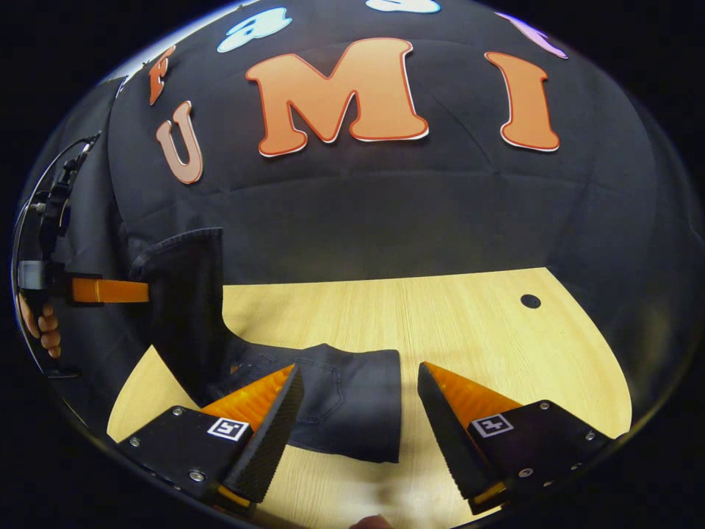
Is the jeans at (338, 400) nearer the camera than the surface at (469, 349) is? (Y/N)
Y
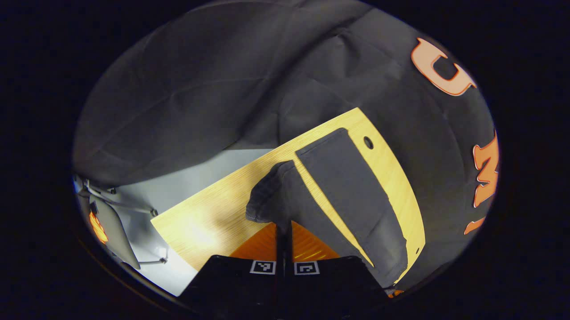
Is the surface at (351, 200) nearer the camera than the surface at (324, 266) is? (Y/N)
N
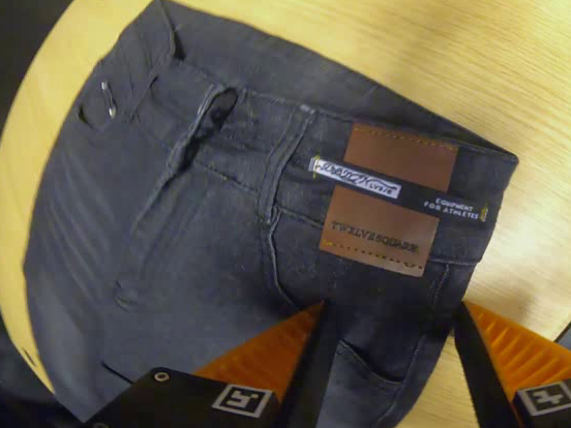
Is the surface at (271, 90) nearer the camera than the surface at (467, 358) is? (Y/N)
N
